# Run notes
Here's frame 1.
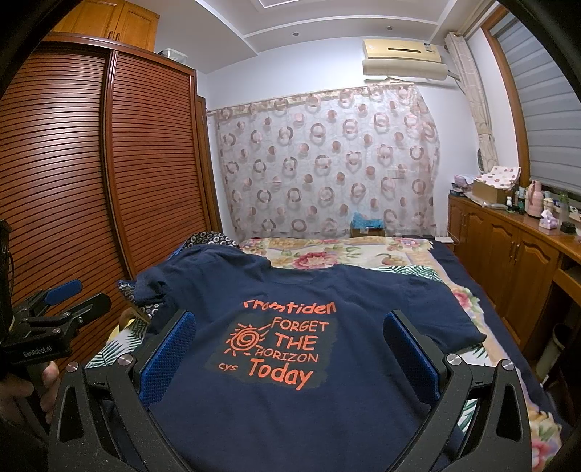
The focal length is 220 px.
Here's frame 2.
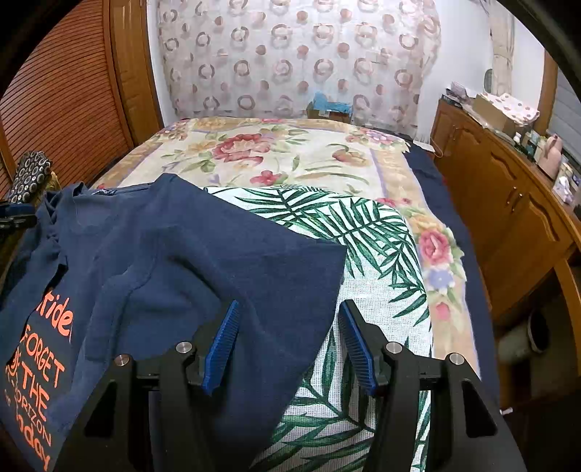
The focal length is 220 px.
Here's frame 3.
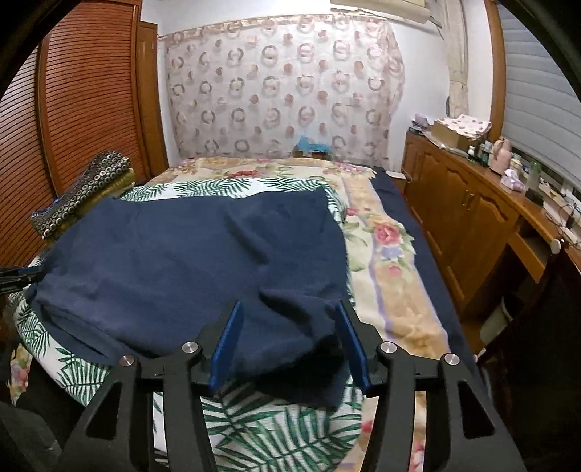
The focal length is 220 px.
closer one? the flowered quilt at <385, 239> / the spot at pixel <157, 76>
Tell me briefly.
Should be the flowered quilt at <385, 239>.

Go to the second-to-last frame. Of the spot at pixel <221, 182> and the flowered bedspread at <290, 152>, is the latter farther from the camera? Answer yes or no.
yes

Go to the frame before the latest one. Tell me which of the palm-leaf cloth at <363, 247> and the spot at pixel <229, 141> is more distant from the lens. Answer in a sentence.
I'd go with the spot at pixel <229, 141>.

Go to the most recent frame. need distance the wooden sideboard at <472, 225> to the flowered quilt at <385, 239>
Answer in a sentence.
I get 0.65 metres.

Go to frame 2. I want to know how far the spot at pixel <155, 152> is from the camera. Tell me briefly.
Estimated at 0.83 metres.

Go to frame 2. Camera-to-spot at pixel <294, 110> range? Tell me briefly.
Looks like 1.53 metres.

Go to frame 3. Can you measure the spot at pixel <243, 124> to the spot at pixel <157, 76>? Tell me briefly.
Somewhere around 1.07 metres.

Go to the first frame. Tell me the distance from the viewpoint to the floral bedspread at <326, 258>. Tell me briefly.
About 1.28 metres from the camera.

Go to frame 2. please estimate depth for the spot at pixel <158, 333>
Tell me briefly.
Somewhere near 0.12 metres.

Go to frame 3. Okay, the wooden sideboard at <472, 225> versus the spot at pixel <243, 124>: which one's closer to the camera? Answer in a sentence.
The wooden sideboard at <472, 225> is closer to the camera.

